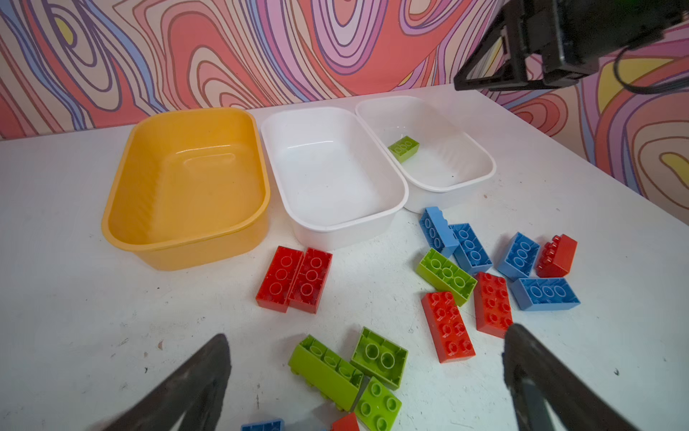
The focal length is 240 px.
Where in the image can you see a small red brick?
(345, 423)

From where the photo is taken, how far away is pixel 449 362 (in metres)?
0.253

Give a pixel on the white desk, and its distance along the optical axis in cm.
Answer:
[74,316], 24.5 cm

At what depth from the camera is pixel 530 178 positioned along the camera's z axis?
0.468 m

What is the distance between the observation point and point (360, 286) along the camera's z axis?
0.297m

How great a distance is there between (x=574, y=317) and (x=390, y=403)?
0.264m

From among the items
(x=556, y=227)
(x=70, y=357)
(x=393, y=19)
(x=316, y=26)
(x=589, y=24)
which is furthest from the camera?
(x=393, y=19)

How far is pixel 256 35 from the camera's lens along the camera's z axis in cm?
48.2

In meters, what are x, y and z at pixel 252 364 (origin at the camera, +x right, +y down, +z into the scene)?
(-0.092, 0.139, 0.235)

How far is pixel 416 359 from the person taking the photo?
253 mm

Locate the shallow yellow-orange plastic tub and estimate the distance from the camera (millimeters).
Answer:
[187,248], 250 millimeters

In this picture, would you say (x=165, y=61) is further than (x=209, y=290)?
Yes

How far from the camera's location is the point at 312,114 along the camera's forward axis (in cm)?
42.0

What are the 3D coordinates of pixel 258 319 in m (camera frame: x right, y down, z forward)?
(-0.095, 0.109, 0.261)

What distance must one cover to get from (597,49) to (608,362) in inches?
12.02

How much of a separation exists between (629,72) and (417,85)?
1.443ft

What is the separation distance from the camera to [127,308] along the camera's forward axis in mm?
255

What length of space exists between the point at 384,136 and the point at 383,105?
5.5 cm

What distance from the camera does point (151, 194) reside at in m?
0.334

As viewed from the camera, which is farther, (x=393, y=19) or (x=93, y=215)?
(x=393, y=19)

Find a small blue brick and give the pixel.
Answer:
[262, 425]
